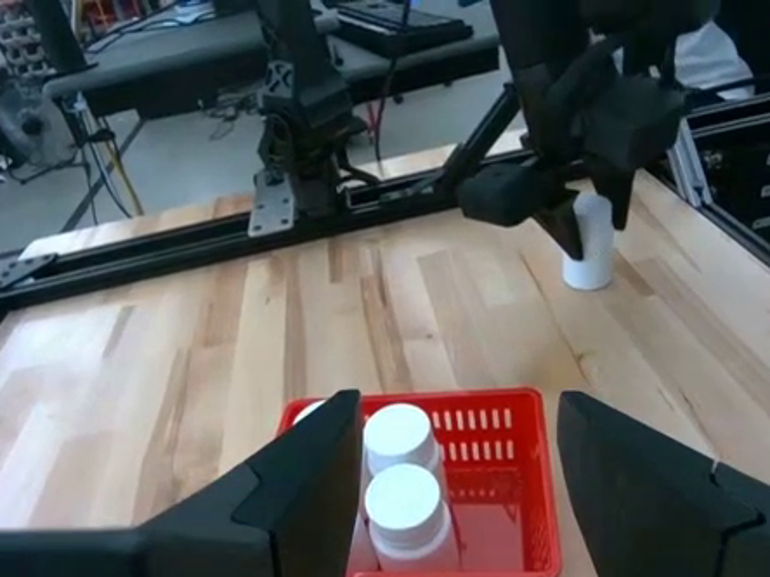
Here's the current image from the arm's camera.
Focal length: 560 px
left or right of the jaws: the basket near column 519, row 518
right

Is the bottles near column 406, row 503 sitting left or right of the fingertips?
left

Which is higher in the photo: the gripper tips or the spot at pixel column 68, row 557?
the gripper tips

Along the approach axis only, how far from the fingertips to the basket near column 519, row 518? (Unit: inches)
7.7 in

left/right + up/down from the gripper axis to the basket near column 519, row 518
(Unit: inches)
2.3 in to the right / 7.3 in down

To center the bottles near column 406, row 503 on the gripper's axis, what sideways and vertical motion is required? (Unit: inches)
0.5 in to the left / 4.9 in down

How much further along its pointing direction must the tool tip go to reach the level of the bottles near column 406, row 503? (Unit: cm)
13.2 cm

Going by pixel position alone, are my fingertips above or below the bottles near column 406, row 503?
above

